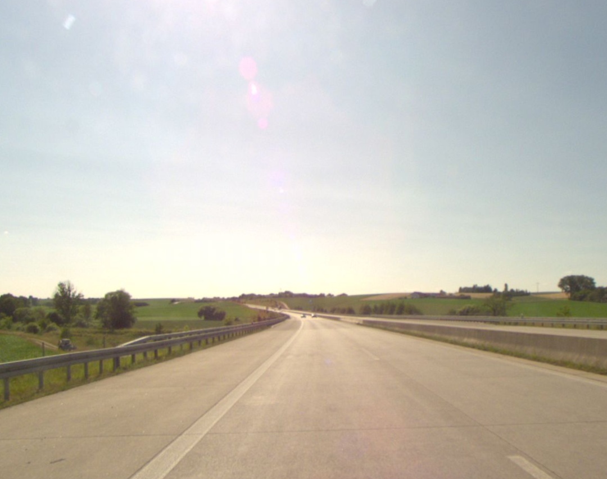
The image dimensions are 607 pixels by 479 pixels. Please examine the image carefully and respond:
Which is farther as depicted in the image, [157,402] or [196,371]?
[196,371]

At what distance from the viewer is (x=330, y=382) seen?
12.0 m

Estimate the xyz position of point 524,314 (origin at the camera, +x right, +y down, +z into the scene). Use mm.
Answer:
(22345, 7650, 50426)

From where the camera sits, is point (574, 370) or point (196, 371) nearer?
point (574, 370)

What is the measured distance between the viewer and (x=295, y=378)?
12933 millimetres

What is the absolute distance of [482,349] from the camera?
1947 cm

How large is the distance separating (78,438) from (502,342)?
1543 centimetres

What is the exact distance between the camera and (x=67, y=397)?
36.4ft

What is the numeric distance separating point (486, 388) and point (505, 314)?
56653mm

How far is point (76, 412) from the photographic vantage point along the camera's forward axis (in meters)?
9.25

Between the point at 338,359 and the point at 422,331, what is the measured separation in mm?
16024

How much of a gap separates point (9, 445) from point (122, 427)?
1586 millimetres

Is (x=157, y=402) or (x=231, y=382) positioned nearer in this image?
(x=157, y=402)

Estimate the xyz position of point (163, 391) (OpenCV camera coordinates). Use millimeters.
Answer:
(-3253, 3551, 11609)

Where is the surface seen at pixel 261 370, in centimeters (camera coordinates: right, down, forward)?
(-128, 399, 1510)

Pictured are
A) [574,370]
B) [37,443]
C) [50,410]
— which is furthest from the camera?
[574,370]

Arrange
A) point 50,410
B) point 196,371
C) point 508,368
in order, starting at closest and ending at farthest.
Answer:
point 50,410 < point 508,368 < point 196,371

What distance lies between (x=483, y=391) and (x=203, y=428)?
5874 millimetres

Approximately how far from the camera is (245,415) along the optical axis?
830 cm

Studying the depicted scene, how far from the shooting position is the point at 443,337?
26564 millimetres

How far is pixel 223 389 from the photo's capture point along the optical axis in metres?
11.4

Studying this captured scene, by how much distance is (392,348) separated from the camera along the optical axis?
2252cm

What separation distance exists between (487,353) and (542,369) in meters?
5.57
